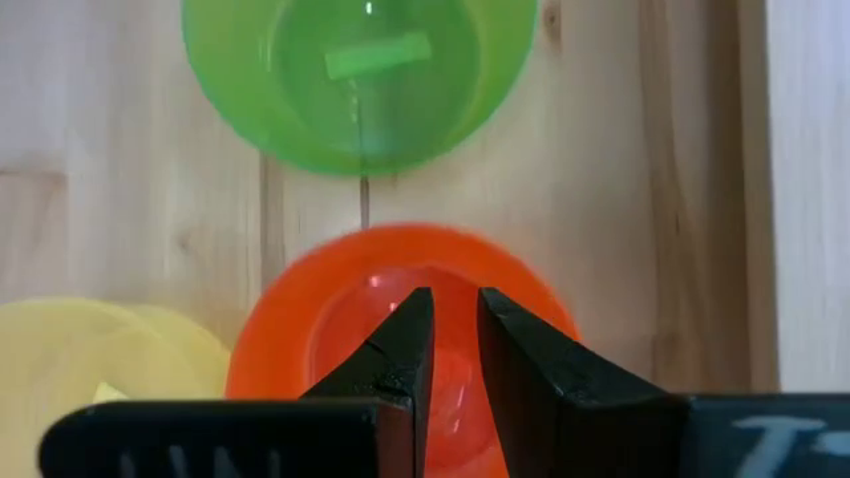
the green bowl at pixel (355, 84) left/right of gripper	Left
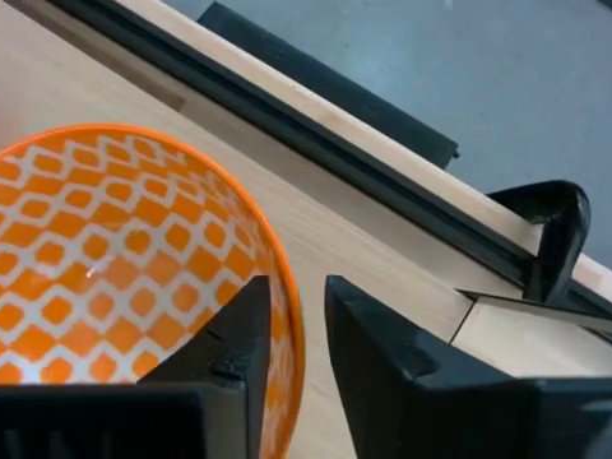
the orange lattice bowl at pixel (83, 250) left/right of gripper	Left
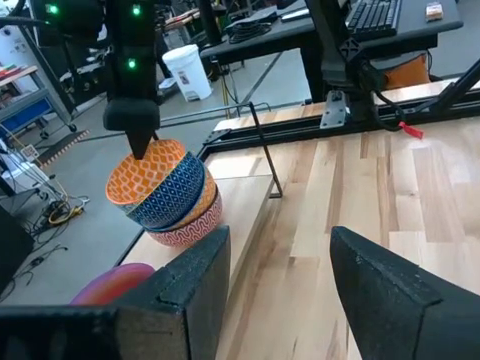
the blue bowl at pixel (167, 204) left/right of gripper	Left
